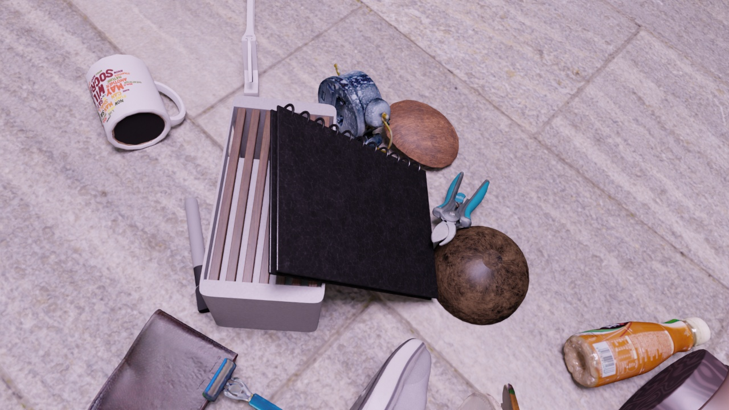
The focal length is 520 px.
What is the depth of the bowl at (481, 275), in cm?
61.3
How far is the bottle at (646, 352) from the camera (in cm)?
59.2
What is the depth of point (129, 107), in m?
0.62
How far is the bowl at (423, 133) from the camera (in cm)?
69.5
